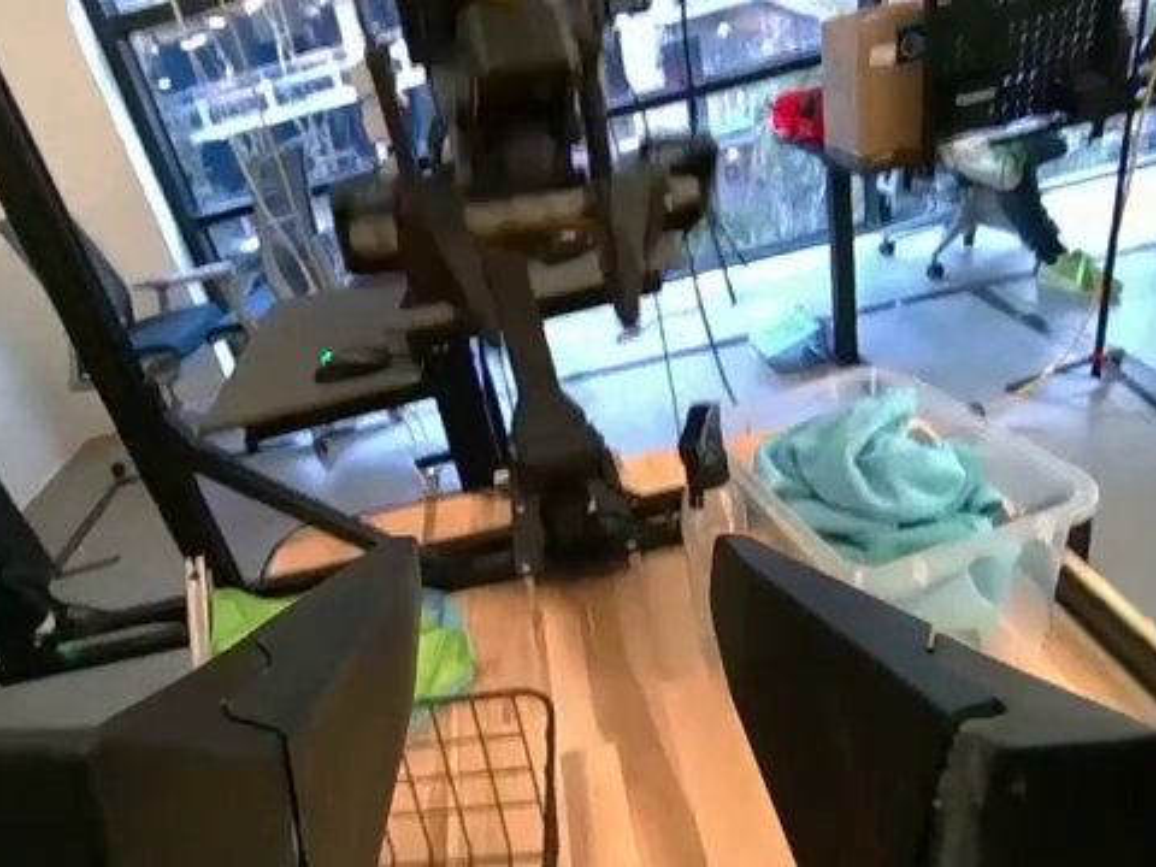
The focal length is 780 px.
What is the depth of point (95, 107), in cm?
320.4
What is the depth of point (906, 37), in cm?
204.3
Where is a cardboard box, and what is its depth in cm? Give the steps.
Location: (870, 39)
Opposite edges: (824, 80), (921, 80)
Size in the image = 921 - 824 = 97 px
Actual size: about 26.8 cm
Distance from the camera = focal length * actual size / size in the image = 780 * 26.8 / 97 = 215.5 cm
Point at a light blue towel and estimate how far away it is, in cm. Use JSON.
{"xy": [892, 492], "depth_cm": 55.0}
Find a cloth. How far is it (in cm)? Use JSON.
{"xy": [239, 610], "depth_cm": 78.2}
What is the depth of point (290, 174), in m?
3.11
